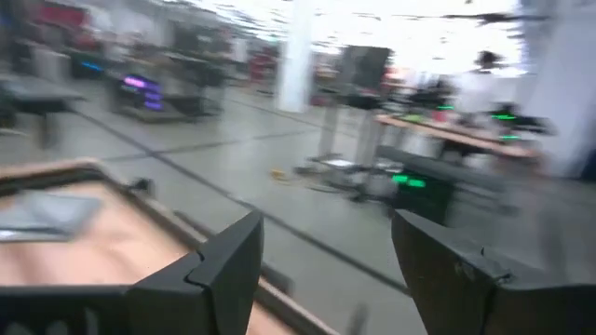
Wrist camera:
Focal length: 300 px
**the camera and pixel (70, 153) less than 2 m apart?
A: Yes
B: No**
B

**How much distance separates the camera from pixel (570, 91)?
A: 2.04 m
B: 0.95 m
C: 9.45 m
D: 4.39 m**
D

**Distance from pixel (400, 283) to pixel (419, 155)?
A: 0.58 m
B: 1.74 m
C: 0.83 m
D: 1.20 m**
D

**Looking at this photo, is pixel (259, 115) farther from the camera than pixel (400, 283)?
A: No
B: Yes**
B

